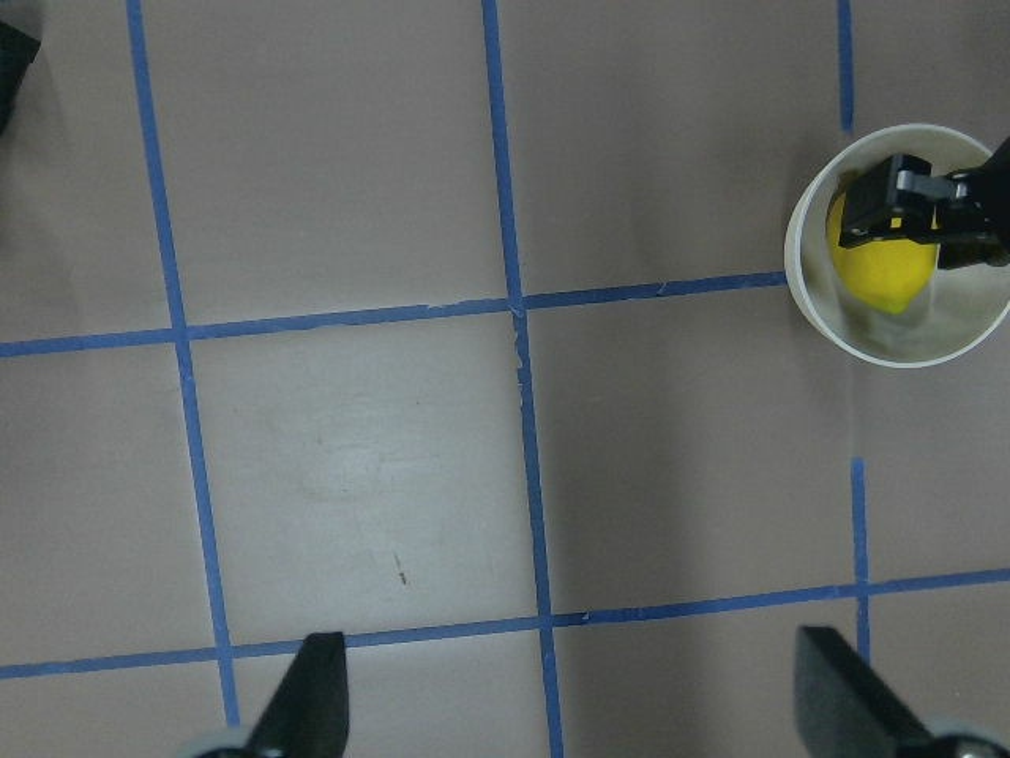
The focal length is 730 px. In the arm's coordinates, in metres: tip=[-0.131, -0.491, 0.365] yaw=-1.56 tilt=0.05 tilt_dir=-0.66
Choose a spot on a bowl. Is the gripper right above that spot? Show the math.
Bowl: at (884, 349)
Where the gripper would land: (514, 424)
Gap right in the image ≈ 0.246 m
Gap up in the image ≈ 0.049 m
Image right, in the arm's axes = (cos(yaw), sin(yaw)) = (cos(-1.56), sin(-1.56)) = (0.011, -1.000)
Image up, in the arm's axes = (-sin(yaw), cos(yaw)) = (1.000, 0.011)
Move = gap right * image right + gap up * image up = 0.246 * (0.011, -1.000) + 0.049 * (1.000, 0.011) = (0.052, -0.245) m
Goal = tip + move = (-0.131, -0.491) + (0.052, -0.245) = (-0.079, -0.736) m
Length of the move = sqrt(0.052^2 + (-0.245)^2) = 0.250 m
Lined up (within 0.02 m)? 0.250 >= 0.02, so no
